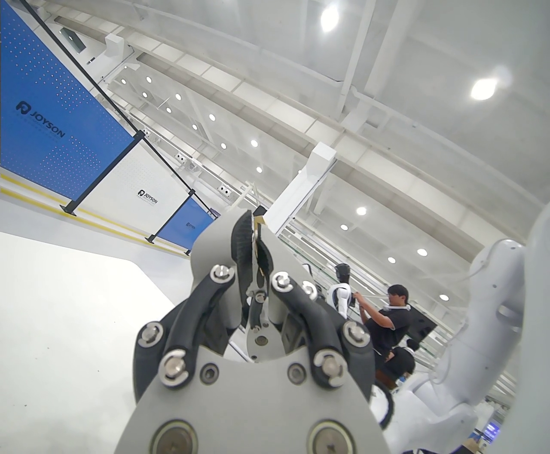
[request] Is the surface at (115,292) nearer to the camera than the surface at (59,326), or the other way round?
Options: the surface at (115,292) | the surface at (59,326)
[reply] the surface at (59,326)
[request] What distance is the surface at (393,239) from the camera at?
Options: 11.5 m | 7.2 m
[reply] 7.2 m
[request] In this photo, does the surface at (134,162) lie less than 1 m from the point the shot was taken from?
Options: Yes | No
[reply] No
